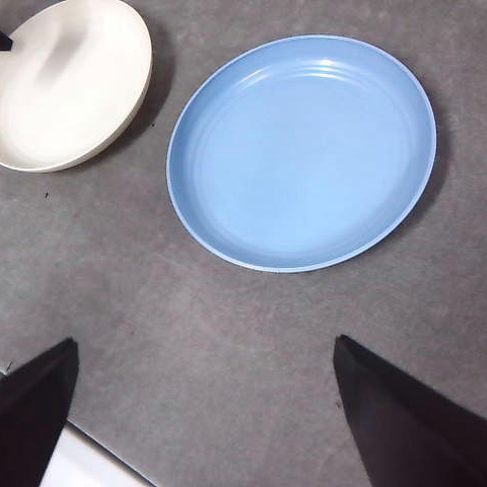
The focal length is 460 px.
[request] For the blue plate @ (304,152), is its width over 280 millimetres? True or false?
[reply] false
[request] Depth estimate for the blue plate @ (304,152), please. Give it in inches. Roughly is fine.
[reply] 14 inches
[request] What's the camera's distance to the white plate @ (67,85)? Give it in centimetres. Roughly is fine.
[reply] 47 centimetres
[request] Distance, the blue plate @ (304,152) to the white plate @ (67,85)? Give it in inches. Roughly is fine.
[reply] 10 inches
